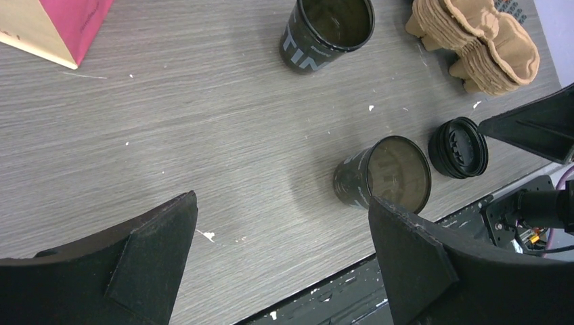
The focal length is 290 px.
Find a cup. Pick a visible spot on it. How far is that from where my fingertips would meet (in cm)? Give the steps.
Where the fingertips would meet: at (282, 199), depth ≈ 14.9 cm
Cup: at (385, 172), depth ≈ 37.3 cm
Ahead = object depth - fingertip depth = 37.3 - 14.9 = 22.4 cm
Right of the fingertips ≈ 12.8 cm
Down from the fingertips ≈ -0.8 cm
Total distance = √(ahead² + right² + down²) = √(22.4² + 12.8² + (-0.8)²) = 25.8 cm
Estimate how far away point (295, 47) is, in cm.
32.8
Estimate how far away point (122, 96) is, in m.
0.30
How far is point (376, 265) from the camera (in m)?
0.39
